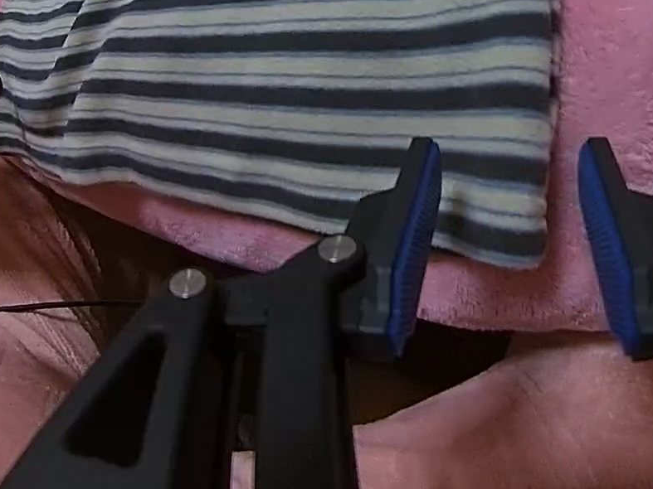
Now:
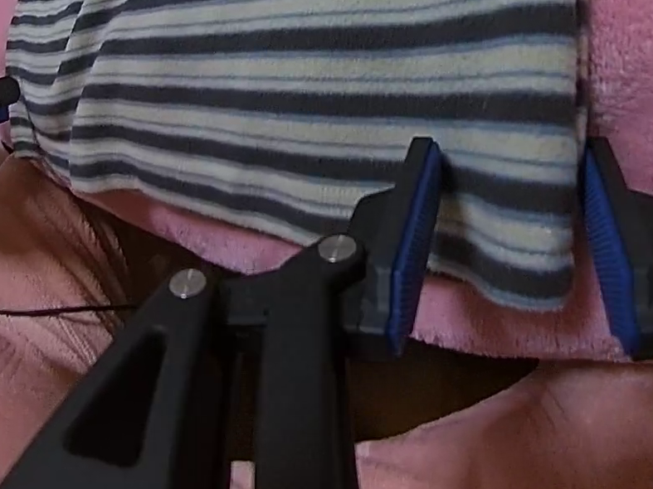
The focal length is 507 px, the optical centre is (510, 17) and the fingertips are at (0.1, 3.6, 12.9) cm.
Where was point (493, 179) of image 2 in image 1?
[480, 157]
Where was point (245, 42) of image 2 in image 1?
[255, 43]
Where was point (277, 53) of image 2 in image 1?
[286, 53]
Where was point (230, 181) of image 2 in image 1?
[232, 170]
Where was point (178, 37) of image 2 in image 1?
[187, 37]
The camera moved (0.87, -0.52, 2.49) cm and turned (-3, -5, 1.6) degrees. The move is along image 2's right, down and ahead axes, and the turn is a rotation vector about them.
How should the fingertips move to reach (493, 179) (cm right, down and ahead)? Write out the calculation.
Same point in image 1: (480, 157)
Lens distortion: small
Without the rotation = (480, 157) rotated by (3, 5, -1.6) degrees = (528, 129)
Disparity in y = 129 − 179 = -50 px
Pixels from centre = 129 − 17 = 112 px
Depth = (focal length × move down − pixels from centre × move ahead) ÷ disparity = (507 × (-0.52) − 112 × 2.49) ÷ (-50) = (-263.64 − 278.88) ÷ (-50) = -542.52 ÷ (-50) = 10.9 cm
Right of the camera = (x − centre x) × depth ÷ focal length = (493 − 510) × 10.9 ÷ 507 = -0.4 cm
Down from the camera = (y − centre y) × depth ÷ focal length = (179 − 17) × 10.9 ÷ 507 = 3.5 cm
From the fingertips = (right, down, depth) − fingertips = (-0.4, 3.5, 10.9) − (0.1, 3.6, 12.9) = (-0.5, -0.1, -2.0) cm
Between the fingers? yes
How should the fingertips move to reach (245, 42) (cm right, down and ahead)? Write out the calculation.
Same point in image 1: (255, 43)
Lens distortion: noticeable, but triangulation still works here
Without the rotation = (255, 43) rotated by (3, 5, -1.6) degrees = (309, 22)
Disparity in x = 309 − 245 = 64 px
Pixels from centre = 309 − 510 = -201 px
Depth = (focal length × move right − pixels from centre × move ahead) ÷ disparity = (507 × 0.87 − (-201) × 2.49) ÷ 64 = (441.09 − (-500.49)) ÷ 64 = 941.58 ÷ 64 = 14.7 cm
Right of the camera ≈ -8.5 cm
Down from the camera ≈ 0.8 cm
From the fingertips = (right, down, depth) − fingertips = (-8.5, 0.8, 14.7) − (0.1, 3.6, 12.9) = (-8.6, -2.8, 1.8) cm
Between the fingers? no
